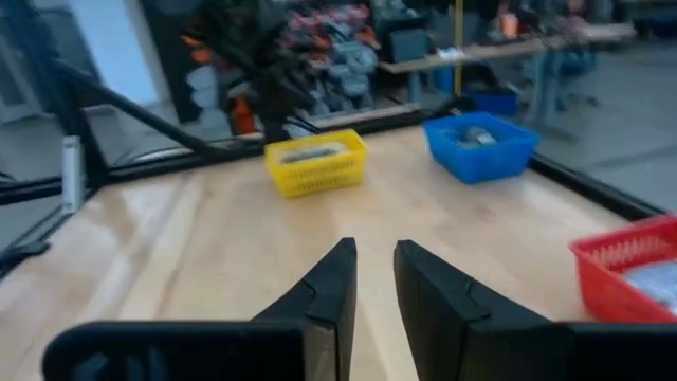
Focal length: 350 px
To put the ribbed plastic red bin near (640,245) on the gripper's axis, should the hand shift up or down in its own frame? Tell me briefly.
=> Shift down.
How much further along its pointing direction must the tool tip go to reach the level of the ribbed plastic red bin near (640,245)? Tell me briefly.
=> Around 14.1 cm forward.
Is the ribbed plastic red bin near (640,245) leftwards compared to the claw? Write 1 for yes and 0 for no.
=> 0
